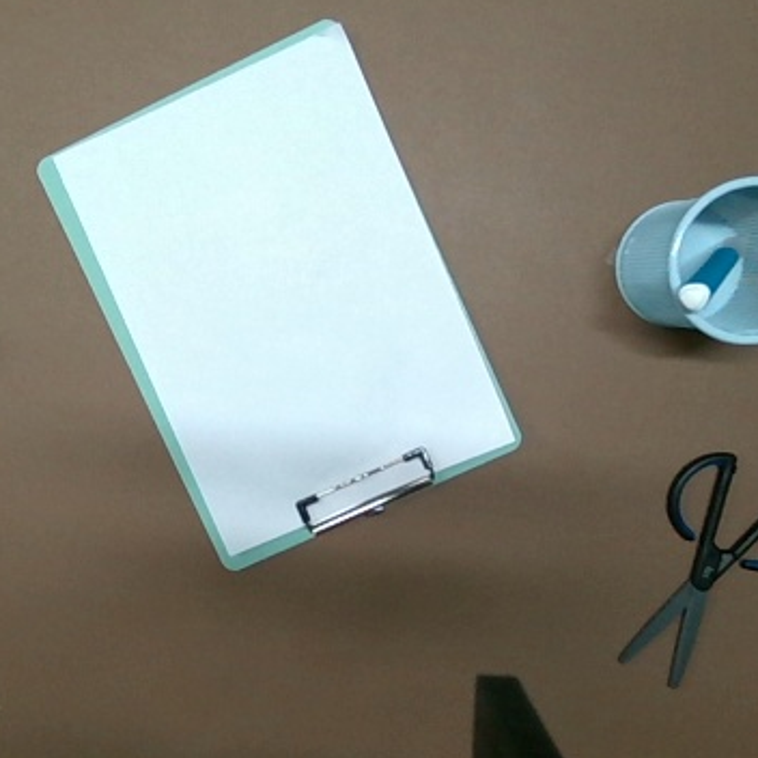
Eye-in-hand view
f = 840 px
Along the approach direction, how far must the gripper still advance to reach the blue marker (millimeters)?
about 275 mm

How far left or right of the fingertips is the blue marker (millimeters)?
right 223 mm

